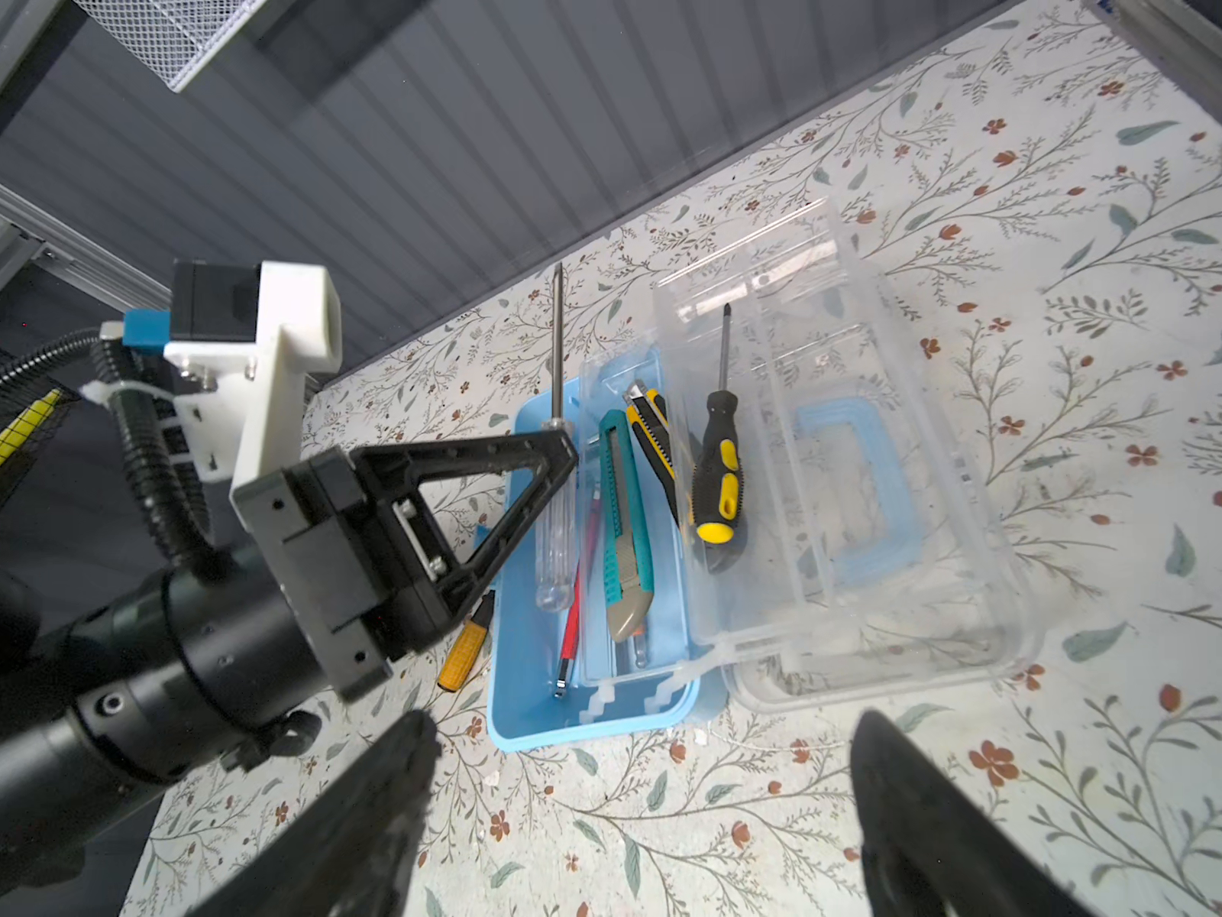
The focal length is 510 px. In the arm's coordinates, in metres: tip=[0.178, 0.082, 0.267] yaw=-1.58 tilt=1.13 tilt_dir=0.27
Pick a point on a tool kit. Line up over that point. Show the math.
Tool kit: at (516, 699)
Where the gripper would land: (873, 785)
Offset right in the image: about -0.220 m
Offset up in the image: about 0.053 m
Image right, in the arm's axes = (cos(yaw), sin(yaw)) = (cos(-1.58), sin(-1.58)) = (-0.009, -1.000)
Image up, in the arm's axes = (-sin(yaw), cos(yaw)) = (1.000, -0.009)
Move = offset right * image right + offset up * image up = -0.220 * (-0.009, -1.000) + 0.053 * (1.000, -0.009) = (0.055, 0.220) m
Goal = tip + move = (0.178, 0.082) + (0.055, 0.220) = (0.233, 0.302) m
Distance to move = sqrt(0.055^2 + 0.220^2) = 0.227 m
Lined up to begin with (within 0.02 m)? 0.227 >= 0.02, so no
